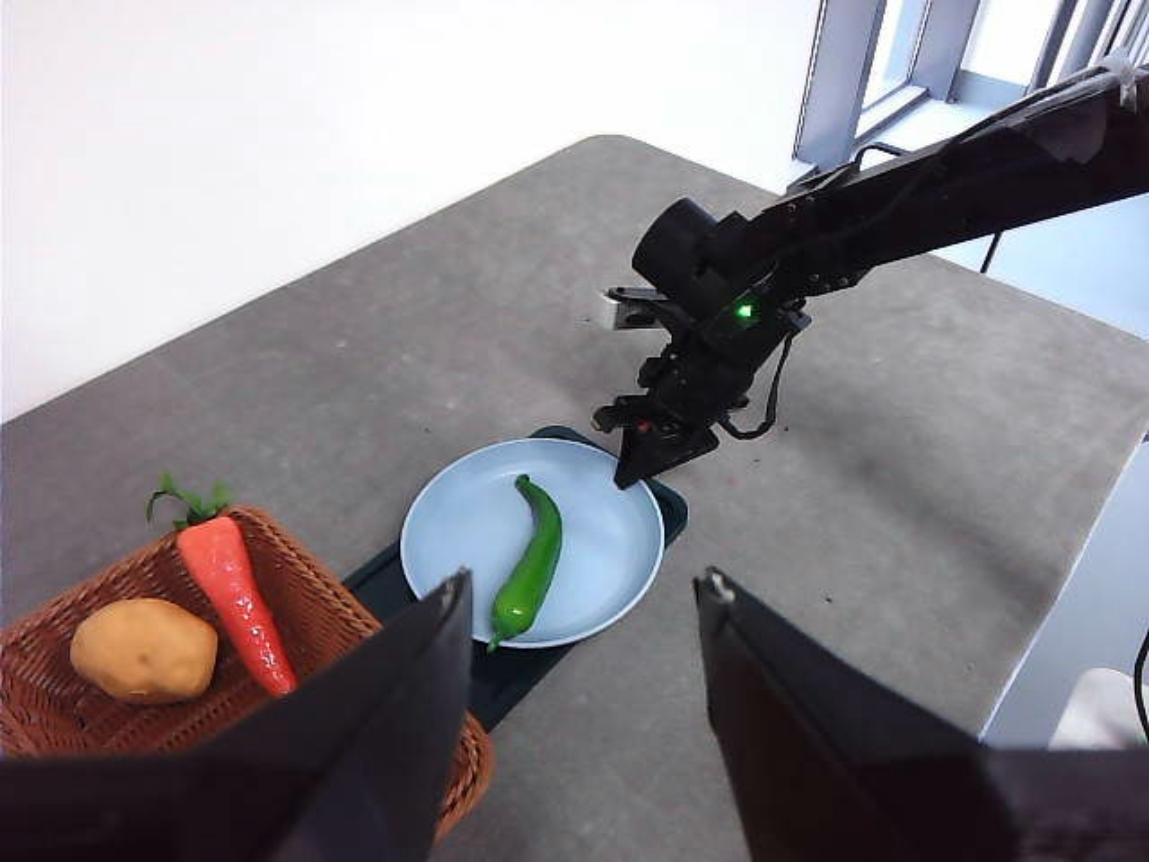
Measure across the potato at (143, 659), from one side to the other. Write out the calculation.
Real size ≈ 6.4 cm
Opposite edges: (143, 598), (143, 703)
Size in the image = 703 - 598 = 105 px
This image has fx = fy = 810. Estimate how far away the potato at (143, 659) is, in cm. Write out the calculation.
Distance from the camera = focal length × real size / size in the image = 810 × 6.4 / 105 = 49.4 cm
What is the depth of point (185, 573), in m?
0.579
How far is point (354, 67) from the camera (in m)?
0.836
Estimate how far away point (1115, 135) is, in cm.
37.6
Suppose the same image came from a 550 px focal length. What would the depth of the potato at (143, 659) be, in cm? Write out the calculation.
Distance from the camera = focal length × real size / size in the image = 550 × 6.4 / 105 = 33.5 cm
